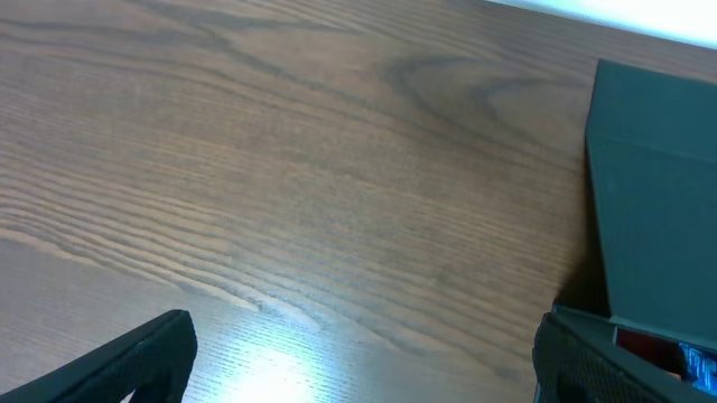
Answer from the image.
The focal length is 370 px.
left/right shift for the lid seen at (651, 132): 28 cm right
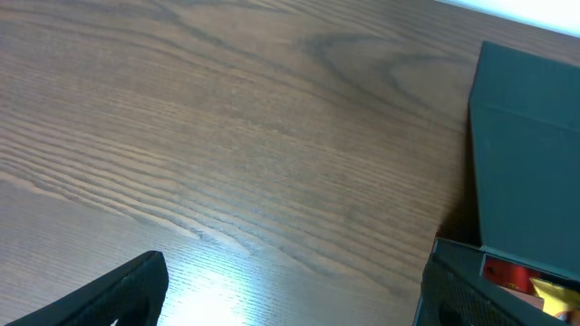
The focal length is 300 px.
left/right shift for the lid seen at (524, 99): 28 cm right
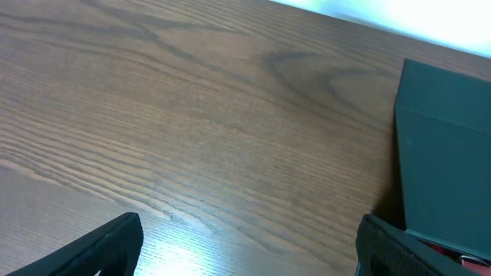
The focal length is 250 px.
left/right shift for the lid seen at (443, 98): 29 cm right
